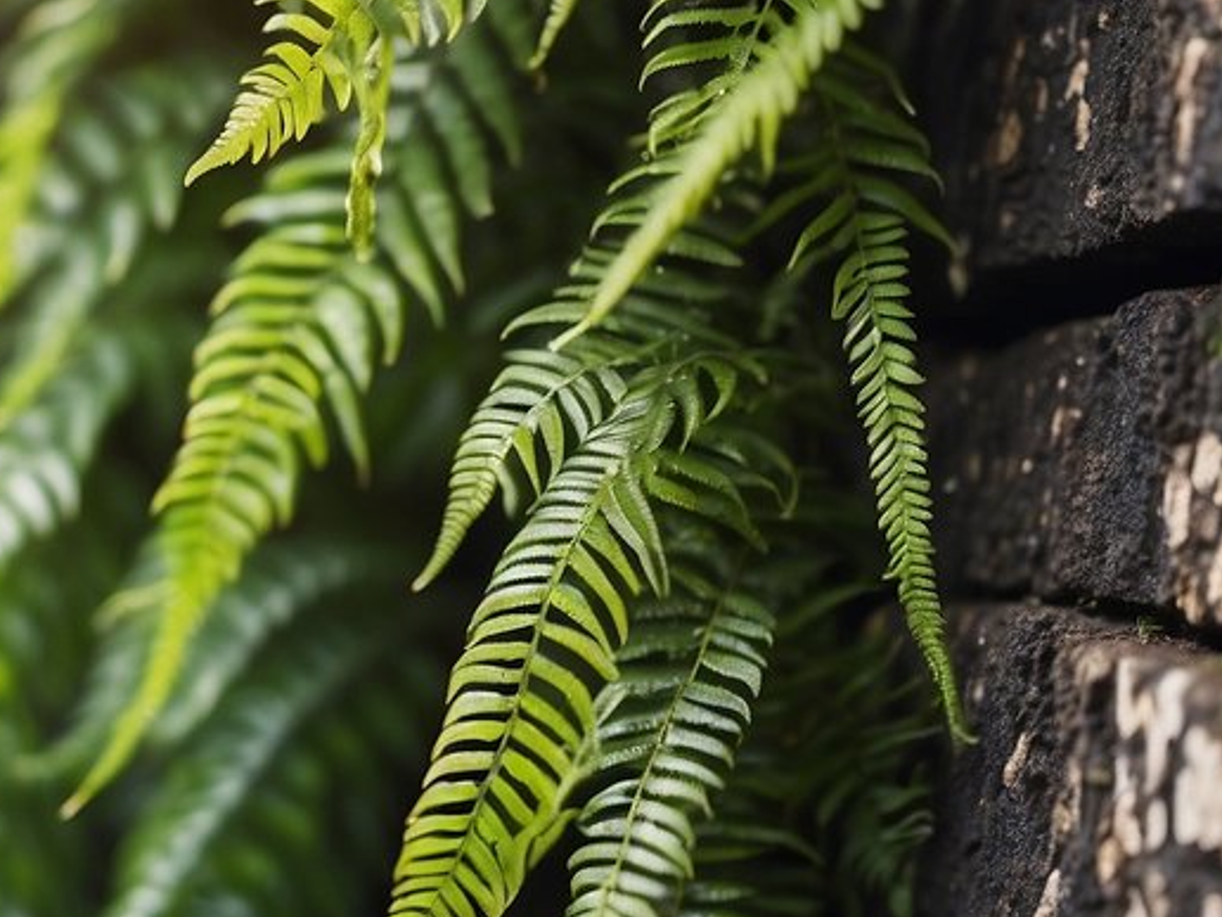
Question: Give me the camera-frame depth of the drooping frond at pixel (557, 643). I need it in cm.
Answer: Approx. 48.0 centimetres.

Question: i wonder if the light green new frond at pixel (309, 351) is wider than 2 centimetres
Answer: Yes.

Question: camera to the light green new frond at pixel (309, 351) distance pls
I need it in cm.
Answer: Approx. 49.8 centimetres.

